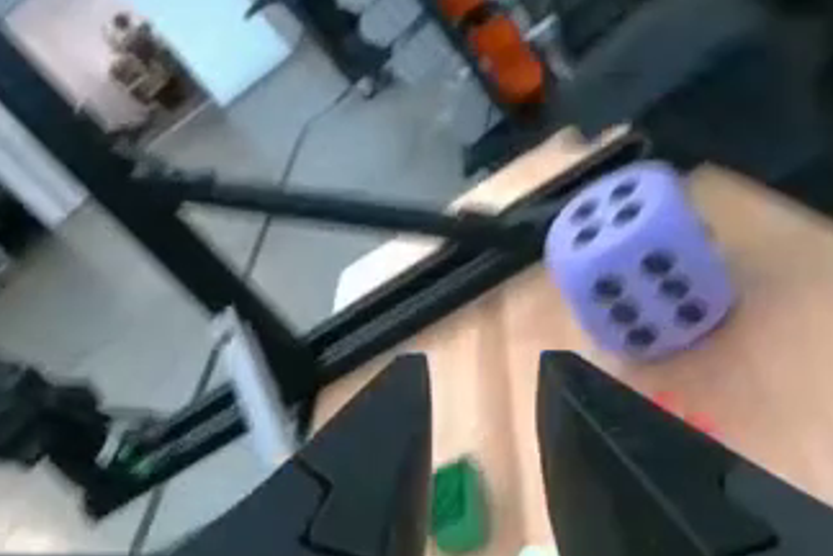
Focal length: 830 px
Which vertical adjustment, up or down in the camera picture, aims the jaws straight at the green brick near (461, 531)? down
What's the distance between the gripper's fingertips and the purple die (cm)? 34.3
please estimate depth for the green brick near (461, 531)
Measure in cm. 44.3
